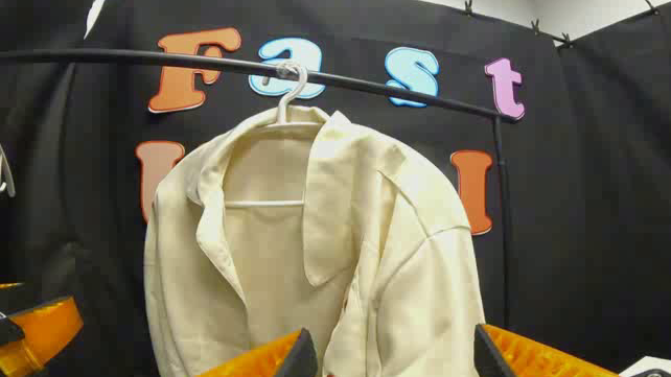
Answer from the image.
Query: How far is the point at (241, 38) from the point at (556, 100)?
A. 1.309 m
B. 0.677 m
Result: A
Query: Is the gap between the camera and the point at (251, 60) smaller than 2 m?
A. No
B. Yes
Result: B
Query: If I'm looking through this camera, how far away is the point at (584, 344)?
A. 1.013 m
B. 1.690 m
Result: A
